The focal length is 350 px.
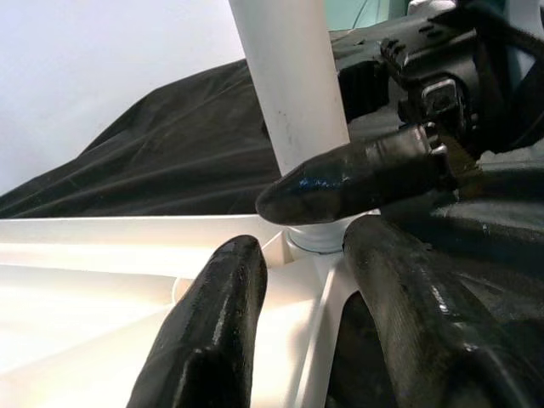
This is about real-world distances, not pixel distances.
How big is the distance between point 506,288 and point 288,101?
5.27 inches

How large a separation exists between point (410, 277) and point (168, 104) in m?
0.498

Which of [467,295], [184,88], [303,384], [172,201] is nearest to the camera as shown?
[467,295]

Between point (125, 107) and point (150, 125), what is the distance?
0.129 m

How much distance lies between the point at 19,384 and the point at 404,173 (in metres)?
0.214

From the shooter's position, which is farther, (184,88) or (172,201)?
(184,88)

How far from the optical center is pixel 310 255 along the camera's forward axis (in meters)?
0.164

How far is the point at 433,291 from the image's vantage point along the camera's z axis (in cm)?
6.2

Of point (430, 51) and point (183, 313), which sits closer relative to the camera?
point (183, 313)

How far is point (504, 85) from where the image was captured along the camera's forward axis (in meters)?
0.132

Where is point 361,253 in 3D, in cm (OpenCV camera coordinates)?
(2.2, 1.3, 8.9)

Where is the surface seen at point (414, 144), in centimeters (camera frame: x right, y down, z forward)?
(4.8, -2.0, 11.7)

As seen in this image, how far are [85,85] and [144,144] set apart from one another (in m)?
0.185

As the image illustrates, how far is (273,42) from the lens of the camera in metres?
0.125

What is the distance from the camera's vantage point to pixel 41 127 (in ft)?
1.596

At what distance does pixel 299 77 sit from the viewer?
130mm

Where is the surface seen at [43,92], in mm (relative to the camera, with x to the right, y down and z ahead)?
(-327, -156, 482)

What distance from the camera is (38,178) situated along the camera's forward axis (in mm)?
450

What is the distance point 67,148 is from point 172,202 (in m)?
0.311

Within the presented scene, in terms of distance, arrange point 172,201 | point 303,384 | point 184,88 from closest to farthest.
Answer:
1. point 303,384
2. point 172,201
3. point 184,88

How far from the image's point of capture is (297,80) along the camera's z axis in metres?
0.131

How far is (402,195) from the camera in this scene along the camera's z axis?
0.407 ft

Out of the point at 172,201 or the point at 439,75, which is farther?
the point at 172,201
